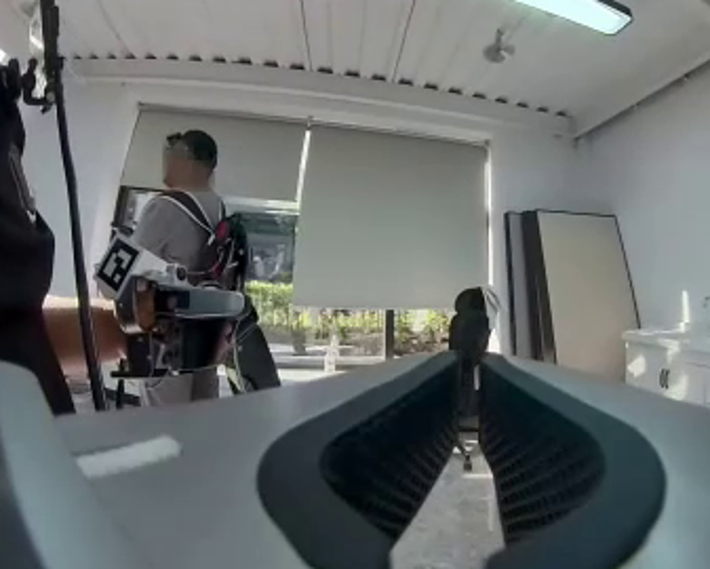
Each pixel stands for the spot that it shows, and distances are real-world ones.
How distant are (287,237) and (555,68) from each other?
2806mm

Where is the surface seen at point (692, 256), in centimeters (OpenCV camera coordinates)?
(243.6, -3.9, 151.3)

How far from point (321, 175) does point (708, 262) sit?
3324 millimetres

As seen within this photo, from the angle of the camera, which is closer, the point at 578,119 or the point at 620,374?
the point at 620,374

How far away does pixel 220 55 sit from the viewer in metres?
2.460

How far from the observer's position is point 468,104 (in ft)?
8.444

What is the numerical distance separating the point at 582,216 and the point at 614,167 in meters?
0.694

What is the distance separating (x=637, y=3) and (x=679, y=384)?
2575 mm

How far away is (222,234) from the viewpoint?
1326mm

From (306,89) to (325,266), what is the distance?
5.185 feet

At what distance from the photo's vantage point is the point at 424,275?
9.597 feet

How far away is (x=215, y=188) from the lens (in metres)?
2.947

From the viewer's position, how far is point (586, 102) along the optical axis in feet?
7.198

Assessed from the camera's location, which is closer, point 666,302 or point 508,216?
point 666,302

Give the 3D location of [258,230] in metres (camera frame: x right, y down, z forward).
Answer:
(-0.883, -0.454, 2.977)

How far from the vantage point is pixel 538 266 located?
2348 millimetres

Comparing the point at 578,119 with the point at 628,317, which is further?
the point at 578,119

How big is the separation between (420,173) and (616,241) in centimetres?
202.7

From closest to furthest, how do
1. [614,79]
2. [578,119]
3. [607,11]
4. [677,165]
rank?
[607,11] → [677,165] → [614,79] → [578,119]

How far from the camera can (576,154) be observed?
269.6cm

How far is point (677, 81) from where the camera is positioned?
129.5 cm

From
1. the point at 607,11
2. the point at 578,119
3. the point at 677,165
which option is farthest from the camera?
the point at 578,119

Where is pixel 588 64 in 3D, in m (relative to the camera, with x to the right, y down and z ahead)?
(1.800, -1.740, 1.656)
